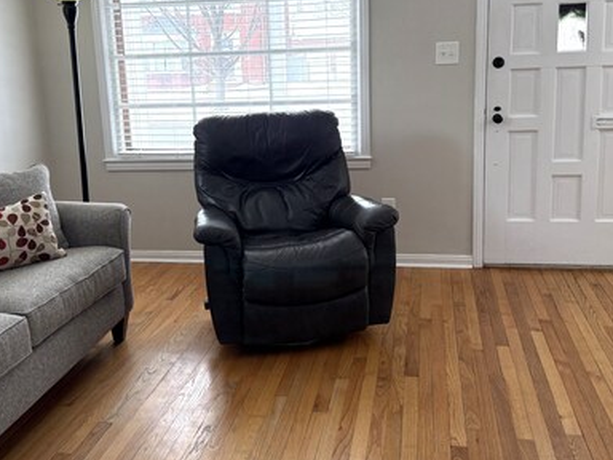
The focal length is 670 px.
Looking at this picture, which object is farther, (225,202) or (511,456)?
(225,202)

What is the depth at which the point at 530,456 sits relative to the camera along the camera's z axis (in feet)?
7.20

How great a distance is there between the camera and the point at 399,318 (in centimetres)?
330

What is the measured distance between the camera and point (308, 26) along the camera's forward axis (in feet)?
12.7

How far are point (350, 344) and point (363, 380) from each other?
34cm

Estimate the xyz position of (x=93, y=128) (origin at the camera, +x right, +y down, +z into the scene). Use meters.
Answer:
(-1.36, -0.65, 4.19)

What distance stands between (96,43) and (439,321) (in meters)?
2.63

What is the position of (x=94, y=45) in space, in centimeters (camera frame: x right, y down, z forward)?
(-131, -115, 404)

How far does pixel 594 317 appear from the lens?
327cm

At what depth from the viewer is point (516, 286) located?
12.2 ft

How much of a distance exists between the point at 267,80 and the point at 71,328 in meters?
2.01

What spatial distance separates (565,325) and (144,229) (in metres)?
2.55

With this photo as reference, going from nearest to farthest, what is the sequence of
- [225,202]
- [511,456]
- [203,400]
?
1. [511,456]
2. [203,400]
3. [225,202]

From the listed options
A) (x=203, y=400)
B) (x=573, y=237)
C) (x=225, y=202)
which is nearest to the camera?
(x=203, y=400)

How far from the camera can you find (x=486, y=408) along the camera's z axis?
248cm

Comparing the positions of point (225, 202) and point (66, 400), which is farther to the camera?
point (225, 202)

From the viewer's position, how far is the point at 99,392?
2.66 m

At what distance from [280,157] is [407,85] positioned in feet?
3.16

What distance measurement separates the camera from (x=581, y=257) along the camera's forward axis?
3930 millimetres

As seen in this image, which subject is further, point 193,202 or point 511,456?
point 193,202

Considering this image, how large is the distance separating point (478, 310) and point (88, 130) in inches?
102

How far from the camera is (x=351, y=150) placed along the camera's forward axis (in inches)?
157

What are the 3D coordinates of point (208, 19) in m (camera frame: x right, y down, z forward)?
(-0.59, -1.27, 3.93)
